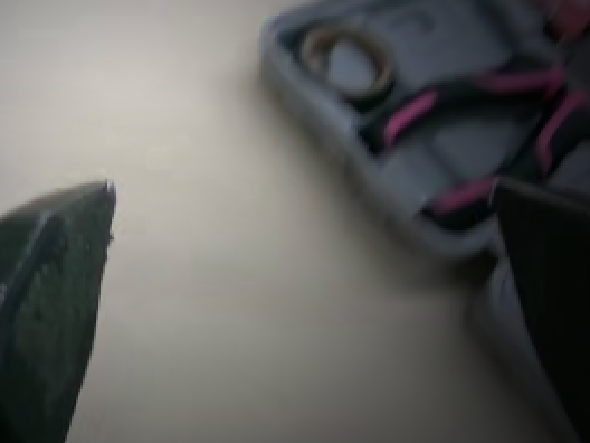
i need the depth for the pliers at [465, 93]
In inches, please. 8.9
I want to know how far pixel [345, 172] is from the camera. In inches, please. 8.3
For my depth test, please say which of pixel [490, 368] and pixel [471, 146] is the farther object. pixel [471, 146]
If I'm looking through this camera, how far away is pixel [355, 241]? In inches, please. 7.5
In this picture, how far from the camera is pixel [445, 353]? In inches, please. 6.7
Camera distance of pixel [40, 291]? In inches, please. 2.5
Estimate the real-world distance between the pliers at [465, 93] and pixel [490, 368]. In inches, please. 4.5
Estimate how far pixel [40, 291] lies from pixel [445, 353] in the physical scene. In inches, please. 5.3
